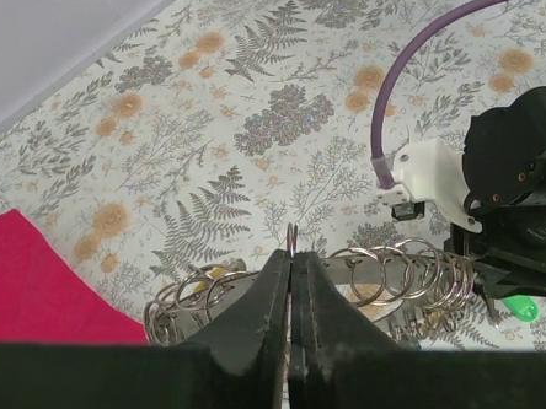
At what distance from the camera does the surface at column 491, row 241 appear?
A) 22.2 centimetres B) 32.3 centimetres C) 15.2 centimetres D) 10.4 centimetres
B

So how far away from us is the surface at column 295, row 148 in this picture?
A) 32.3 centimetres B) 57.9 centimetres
B

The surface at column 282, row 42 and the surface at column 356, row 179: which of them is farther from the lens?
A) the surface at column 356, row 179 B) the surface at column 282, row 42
B

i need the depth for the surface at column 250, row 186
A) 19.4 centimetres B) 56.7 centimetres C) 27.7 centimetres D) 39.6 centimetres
B

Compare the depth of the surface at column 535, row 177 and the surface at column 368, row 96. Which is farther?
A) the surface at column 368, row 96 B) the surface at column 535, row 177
A

